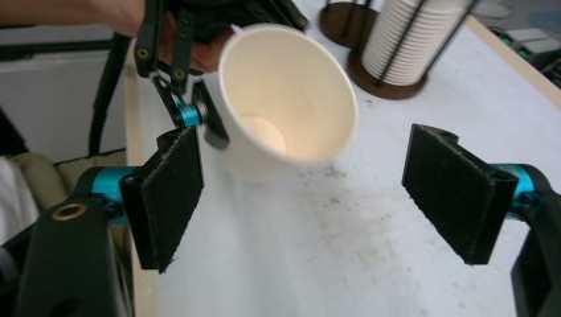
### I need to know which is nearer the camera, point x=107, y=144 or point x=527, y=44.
Going with point x=107, y=144.

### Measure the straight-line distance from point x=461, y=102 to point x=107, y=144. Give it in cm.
Just about 100.8 cm.

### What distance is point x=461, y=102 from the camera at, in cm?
Somewhere near 36.0 cm.

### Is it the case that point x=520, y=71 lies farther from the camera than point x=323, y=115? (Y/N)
Y

